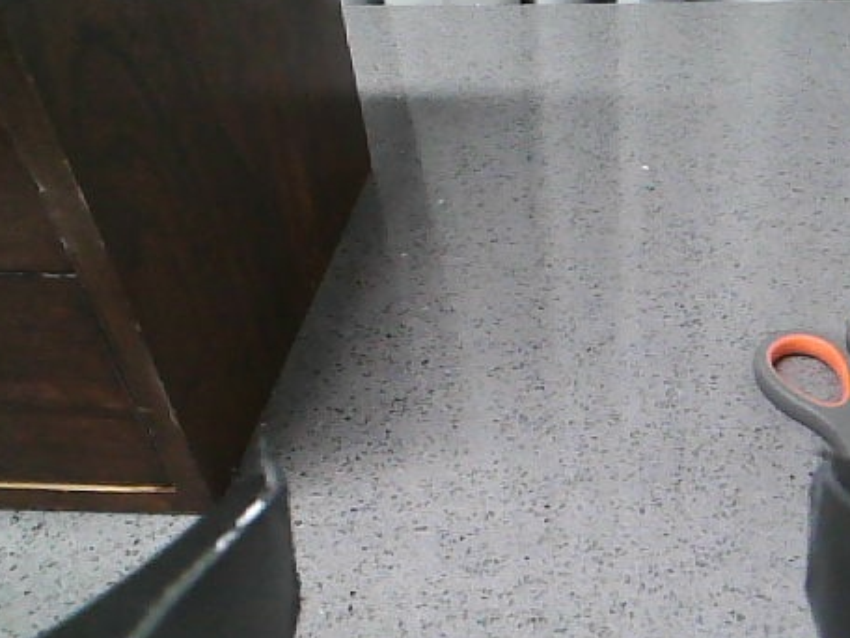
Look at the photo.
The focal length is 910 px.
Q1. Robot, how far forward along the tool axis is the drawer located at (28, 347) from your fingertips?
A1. About 0.170 metres

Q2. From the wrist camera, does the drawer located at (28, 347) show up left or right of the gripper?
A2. Left

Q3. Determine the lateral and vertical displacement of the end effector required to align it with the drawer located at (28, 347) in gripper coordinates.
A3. Left 0.164 metres, down 0.051 metres

